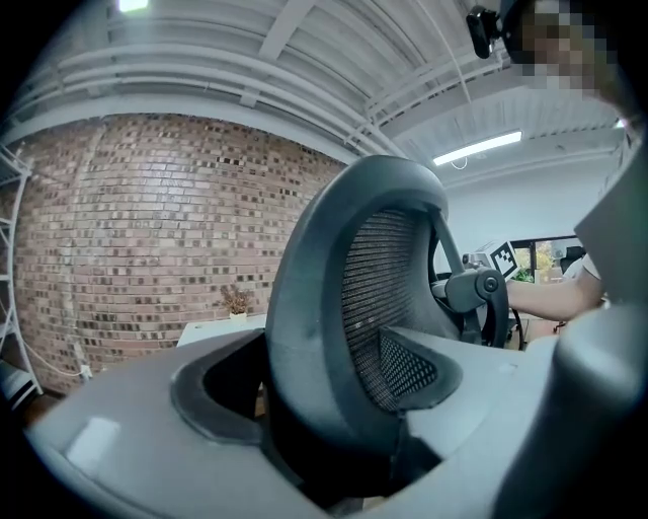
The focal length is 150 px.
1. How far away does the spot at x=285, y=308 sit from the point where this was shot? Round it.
approximately 7 cm
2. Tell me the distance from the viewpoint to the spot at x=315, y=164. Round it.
approximately 148 cm
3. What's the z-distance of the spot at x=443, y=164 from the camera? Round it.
approximately 206 cm
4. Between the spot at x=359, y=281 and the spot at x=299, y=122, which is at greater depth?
the spot at x=299, y=122
